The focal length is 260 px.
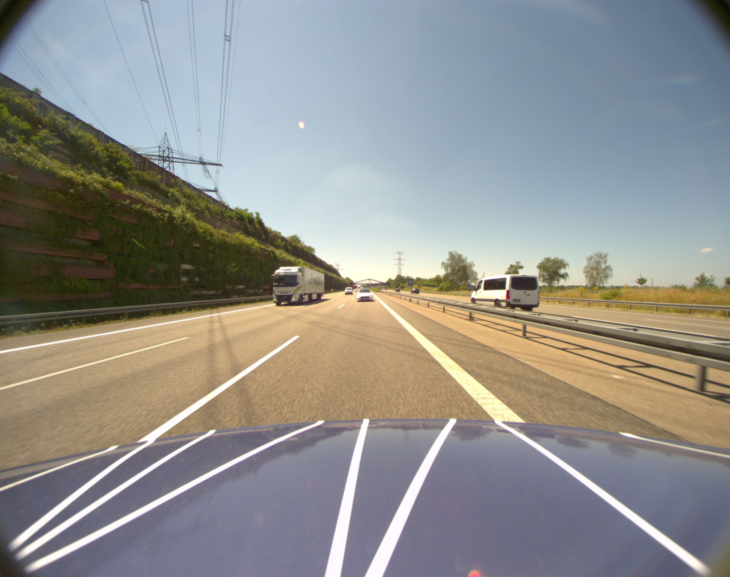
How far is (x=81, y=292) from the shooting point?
1454cm

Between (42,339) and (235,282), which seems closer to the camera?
(42,339)

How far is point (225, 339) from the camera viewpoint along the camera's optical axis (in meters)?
8.90

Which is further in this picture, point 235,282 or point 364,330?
point 235,282

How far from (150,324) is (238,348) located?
9266 mm

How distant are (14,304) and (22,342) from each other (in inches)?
215

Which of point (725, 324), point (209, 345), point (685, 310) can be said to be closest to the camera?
point (209, 345)

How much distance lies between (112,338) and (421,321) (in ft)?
40.4

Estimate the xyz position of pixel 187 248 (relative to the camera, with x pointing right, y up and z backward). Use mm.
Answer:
(-17128, 4142, -24542)

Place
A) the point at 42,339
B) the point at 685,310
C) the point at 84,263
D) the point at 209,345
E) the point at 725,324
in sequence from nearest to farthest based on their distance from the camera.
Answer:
the point at 209,345
the point at 42,339
the point at 725,324
the point at 84,263
the point at 685,310

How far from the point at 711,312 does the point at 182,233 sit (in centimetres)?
4322

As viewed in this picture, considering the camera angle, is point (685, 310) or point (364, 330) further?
point (685, 310)

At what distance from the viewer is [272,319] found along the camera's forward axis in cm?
1433

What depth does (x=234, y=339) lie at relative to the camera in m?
8.87

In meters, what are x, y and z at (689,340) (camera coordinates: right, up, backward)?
(10.34, -1.57, -8.20)

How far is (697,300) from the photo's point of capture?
20.4 m

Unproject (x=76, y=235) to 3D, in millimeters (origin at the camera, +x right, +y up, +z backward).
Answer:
(-17107, 3262, -15132)

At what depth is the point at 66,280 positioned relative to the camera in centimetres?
1416

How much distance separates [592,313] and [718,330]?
740 centimetres

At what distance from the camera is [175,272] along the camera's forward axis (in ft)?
73.0

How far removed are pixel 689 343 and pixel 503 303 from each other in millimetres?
8001

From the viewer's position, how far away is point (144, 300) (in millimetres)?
18608

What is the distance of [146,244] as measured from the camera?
66.0ft
